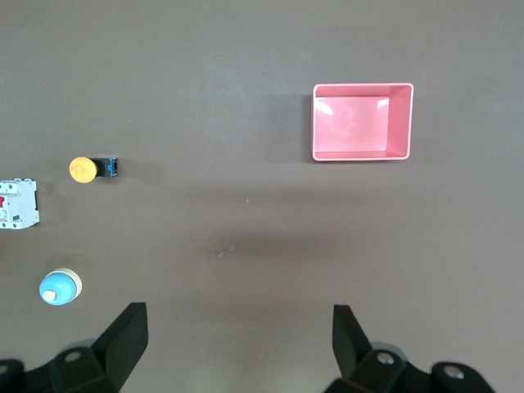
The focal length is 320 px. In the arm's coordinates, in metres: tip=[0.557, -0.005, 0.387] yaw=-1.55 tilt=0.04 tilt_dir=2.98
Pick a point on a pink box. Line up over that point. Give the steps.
Pink box: at (362, 123)
Going straight down, the gripper lands at: (257, 196)
Gap right in the image ≈ 0.177 m
Gap up in the image ≈ 0.122 m
Image right, in the arm's axes = (cos(yaw), sin(yaw)) = (cos(-1.55), sin(-1.55)) = (0.021, -1.000)
Image up, in the arm's axes = (-sin(yaw), cos(yaw)) = (1.000, 0.021)
Move = gap right × image right + gap up × image up = 0.177 × (0.021, -1.000) + 0.122 × (1.000, 0.021) = (0.126, -0.174) m
New position = tip + move = (0.557, -0.005) + (0.126, -0.174) = (0.683, -0.179) m
Distance to move = √(0.126² + (-0.174)²) = 0.215 m
Lined up already (within 0.02 m)? 0.215 ≥ 0.02, so no
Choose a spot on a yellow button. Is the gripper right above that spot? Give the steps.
Yellow button: at (83, 169)
Going straight down, the gripper lands at: (257, 196)
Gap right in the image ≈ -0.257 m
Gap up in the image ≈ 0.054 m
Image right, in the arm's axes = (cos(yaw), sin(yaw)) = (cos(-1.55), sin(-1.55)) = (0.021, -1.000)
Image up, in the arm's axes = (-sin(yaw), cos(yaw)) = (1.000, 0.021)
Move = gap right × image right + gap up × image up = -0.257 × (0.021, -1.000) + 0.054 × (1.000, 0.021) = (0.049, 0.258) m
New position = tip + move = (0.557, -0.005) + (0.049, 0.258) = (0.606, 0.253) m
Distance to move = √(0.049² + 0.258²) = 0.263 m
Lined up (within 0.02 m)? 0.263 ≥ 0.02, so no
